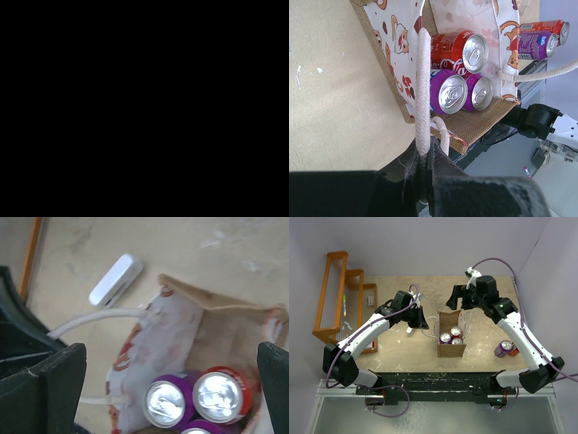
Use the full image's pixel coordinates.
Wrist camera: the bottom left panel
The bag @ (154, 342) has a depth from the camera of 37 cm.
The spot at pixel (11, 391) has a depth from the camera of 9 cm.
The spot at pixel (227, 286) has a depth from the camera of 43 cm.
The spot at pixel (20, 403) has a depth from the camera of 9 cm.
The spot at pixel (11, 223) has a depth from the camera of 66 cm.
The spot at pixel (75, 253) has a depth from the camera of 58 cm.
